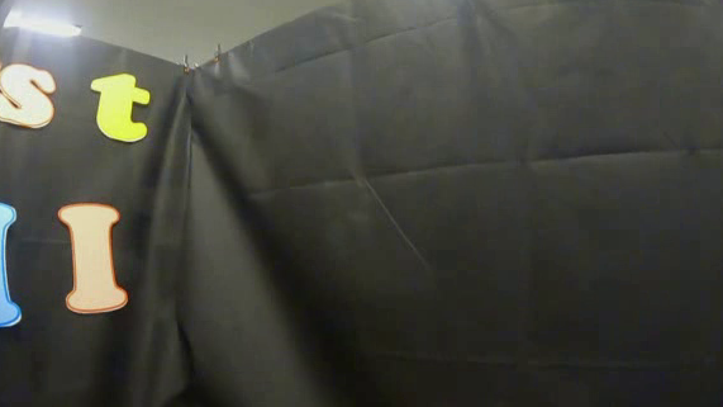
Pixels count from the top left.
* **farther from viewpoint the surface at <323, 122> vs the surface at <207, 104>:** The surface at <207, 104>
* **range to the surface at <142, 142>:** 40.8 in
* **distance from camera to the surface at <163, 279>:** 38.1 in
* **lens-to-surface at <414, 354> distance:** 28.0 in
* **the surface at <322, 95> camera depth:** 36.8 in
